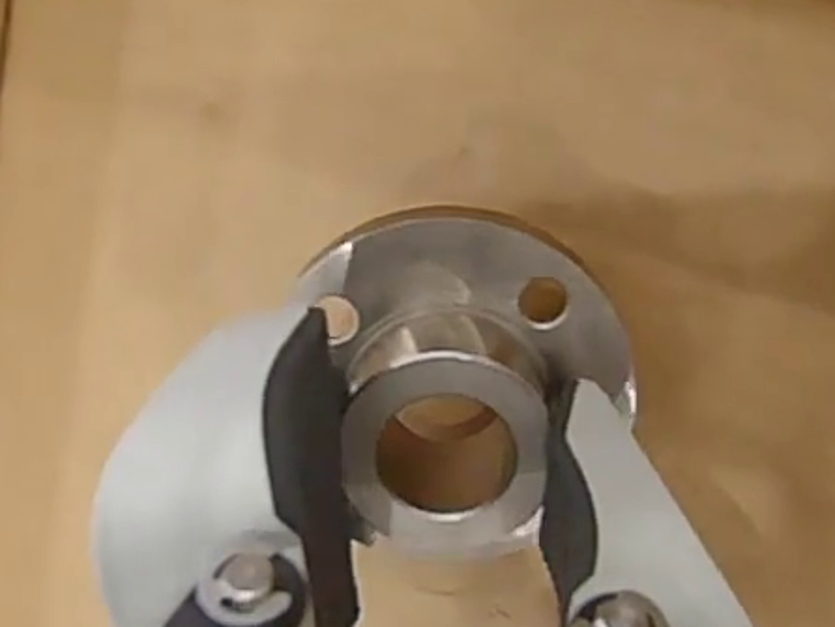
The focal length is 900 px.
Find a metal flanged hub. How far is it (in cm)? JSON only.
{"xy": [459, 317], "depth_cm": 12.4}
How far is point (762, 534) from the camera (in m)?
0.133
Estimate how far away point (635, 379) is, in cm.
13.2
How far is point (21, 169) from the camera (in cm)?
17.3
